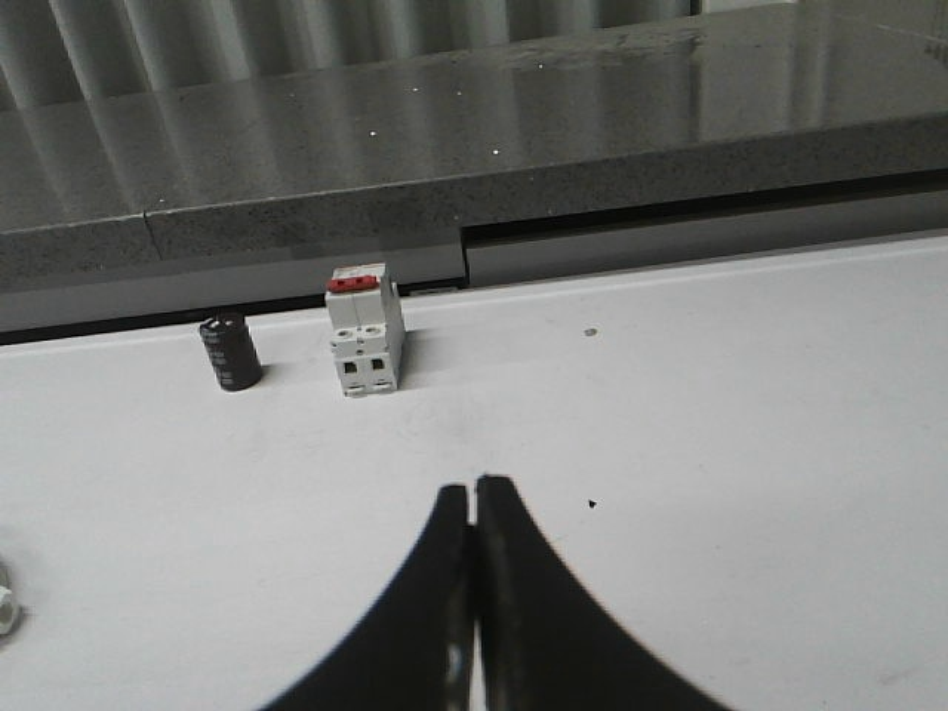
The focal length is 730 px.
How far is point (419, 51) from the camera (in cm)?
106.8
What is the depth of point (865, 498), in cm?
33.8
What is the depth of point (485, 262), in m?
0.58
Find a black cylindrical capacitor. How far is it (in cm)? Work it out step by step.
Position in the image: (225, 334)
Edges: (218, 316), (245, 388)
Size in pixels = sqrt((245 - 218)**2 + (388 - 316)**2) = 77 px
True size ~ 5.2 cm
Depth = focal length * true size / size in pixels = 730 * 5.2 / 77 = 49.3 cm
